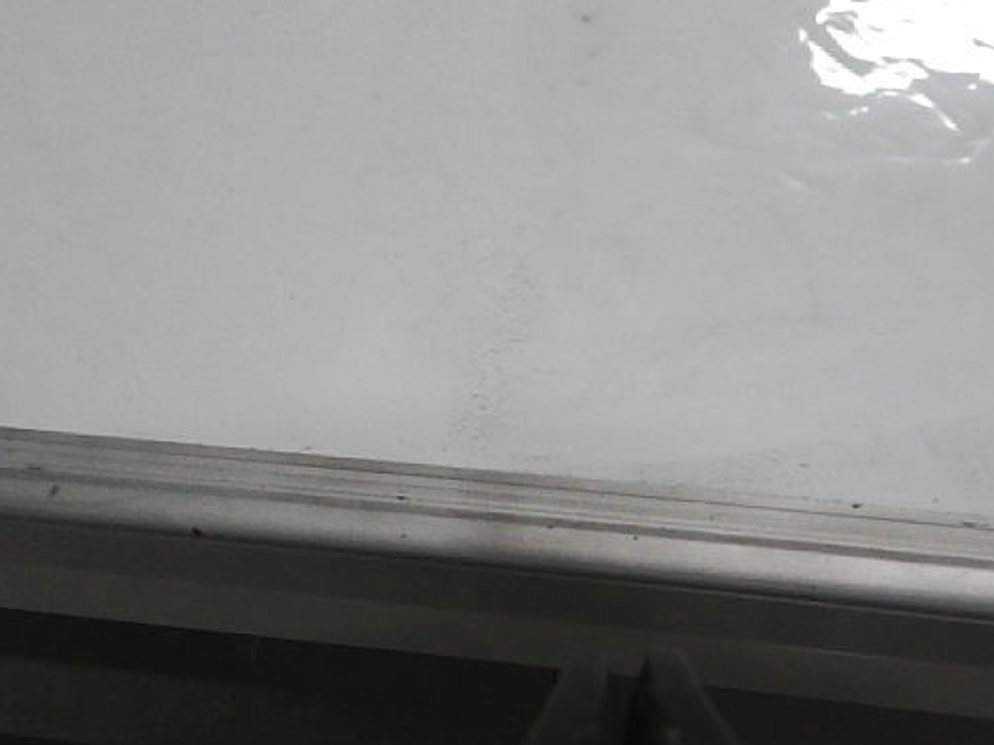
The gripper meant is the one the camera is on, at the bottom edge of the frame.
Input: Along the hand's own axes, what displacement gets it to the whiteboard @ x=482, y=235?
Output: left 2.9 cm / up 3.7 cm / forward 12.2 cm
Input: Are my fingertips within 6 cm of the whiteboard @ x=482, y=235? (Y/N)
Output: N
